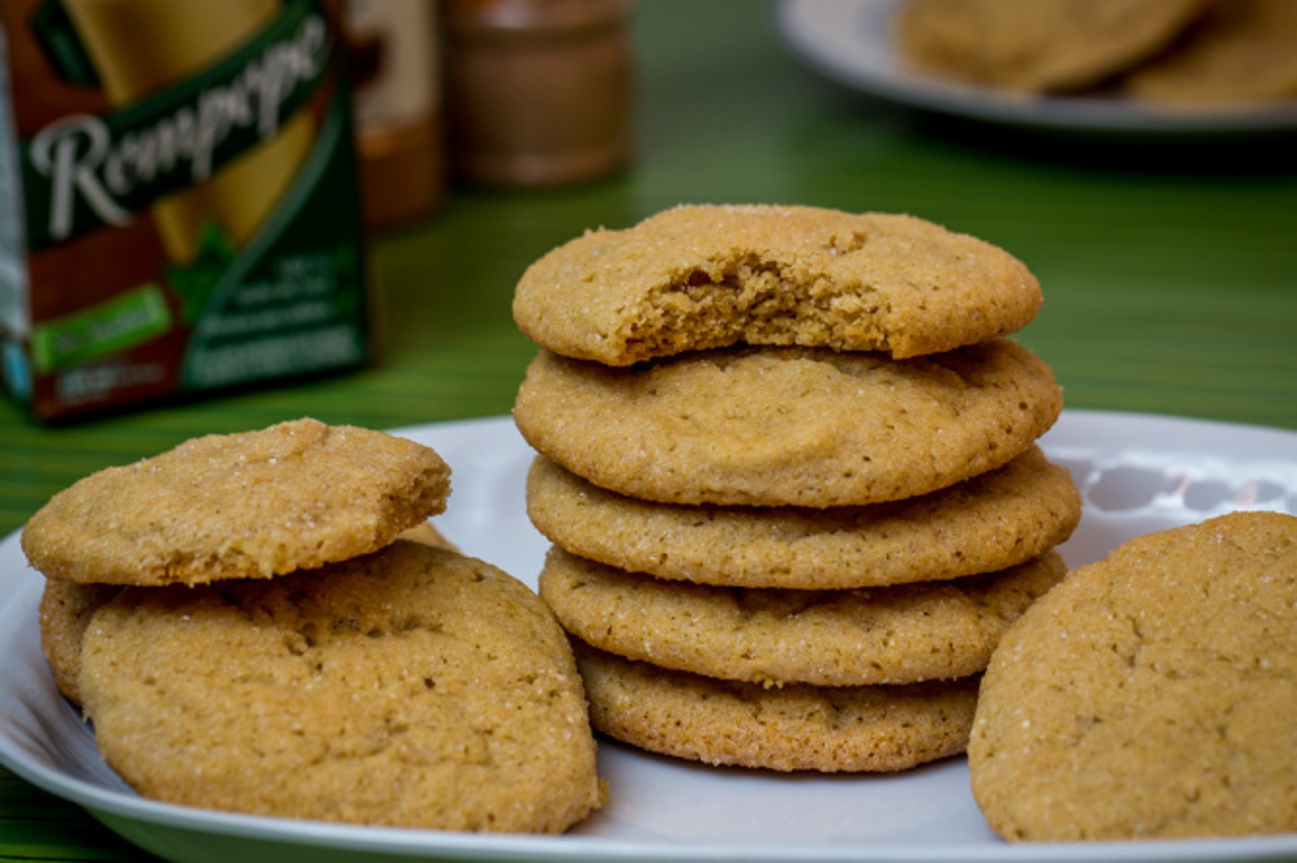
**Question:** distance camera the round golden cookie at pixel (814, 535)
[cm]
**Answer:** 31.8 cm

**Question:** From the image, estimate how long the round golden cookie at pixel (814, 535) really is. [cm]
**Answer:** 7.2 cm

